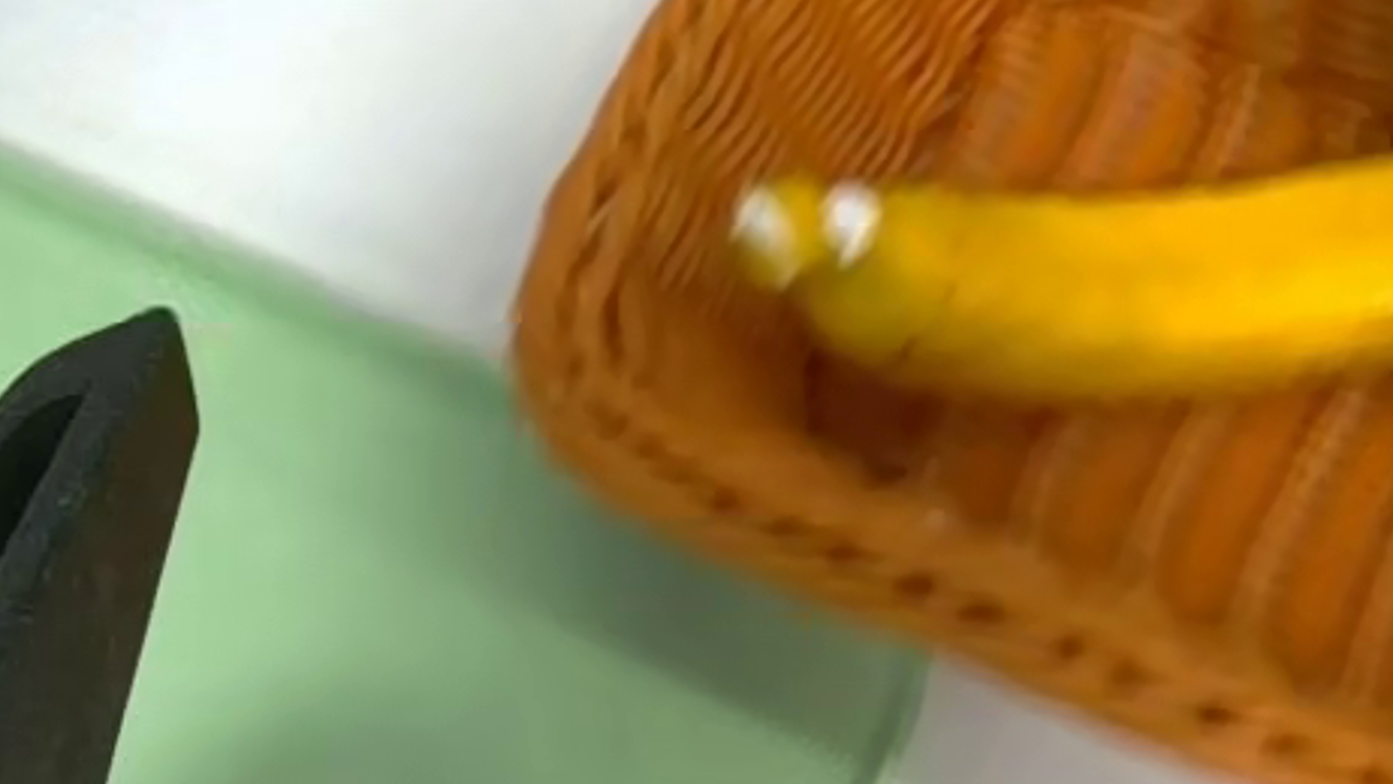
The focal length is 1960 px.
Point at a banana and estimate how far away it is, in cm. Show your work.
Pixel: (1391, 257)
Opposite edges: (1212, 188), (1229, 390)
Apparent size = √((1229 − 1212)² + (390 − 188)²) = 203 px
True size ≈ 3.8 cm
Distance from the camera = focal length × true size / apparent size = 1960 × 3.8 / 203 = 36.7 cm
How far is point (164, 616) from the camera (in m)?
0.397
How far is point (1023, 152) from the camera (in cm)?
41.6
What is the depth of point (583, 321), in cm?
32.2
